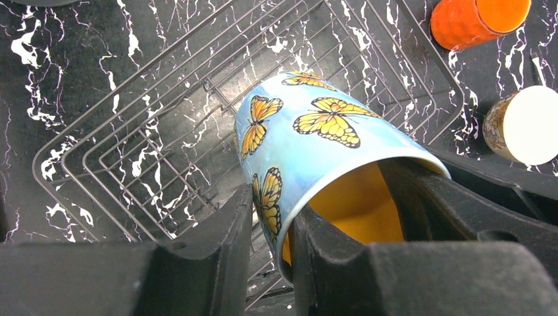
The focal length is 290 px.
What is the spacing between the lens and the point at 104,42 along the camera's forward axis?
0.360m

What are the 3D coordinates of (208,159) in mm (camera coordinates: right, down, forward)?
(-89, -2, 392)

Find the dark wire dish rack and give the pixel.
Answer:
[131,151]

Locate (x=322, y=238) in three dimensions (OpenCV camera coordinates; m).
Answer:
(0.014, 0.022, 0.082)

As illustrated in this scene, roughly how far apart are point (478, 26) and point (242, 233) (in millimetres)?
435

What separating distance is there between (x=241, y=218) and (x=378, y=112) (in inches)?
15.10

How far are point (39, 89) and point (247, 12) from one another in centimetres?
28.3

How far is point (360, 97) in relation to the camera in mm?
426

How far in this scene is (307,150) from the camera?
0.370 feet

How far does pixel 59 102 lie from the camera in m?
0.354

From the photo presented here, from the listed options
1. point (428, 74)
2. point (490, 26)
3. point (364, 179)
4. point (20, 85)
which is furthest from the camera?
point (428, 74)

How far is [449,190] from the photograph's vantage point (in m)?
0.107

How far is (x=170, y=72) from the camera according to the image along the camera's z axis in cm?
37.6

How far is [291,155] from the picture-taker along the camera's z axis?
0.117 metres

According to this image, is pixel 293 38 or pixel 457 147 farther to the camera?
pixel 457 147

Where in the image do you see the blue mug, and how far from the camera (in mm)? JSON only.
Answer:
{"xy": [316, 145], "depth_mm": 112}

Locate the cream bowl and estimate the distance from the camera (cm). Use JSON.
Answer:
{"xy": [523, 125], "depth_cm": 40.9}

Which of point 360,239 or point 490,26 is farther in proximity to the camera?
point 490,26

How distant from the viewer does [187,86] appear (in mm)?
381

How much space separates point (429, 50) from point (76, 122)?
51.4cm
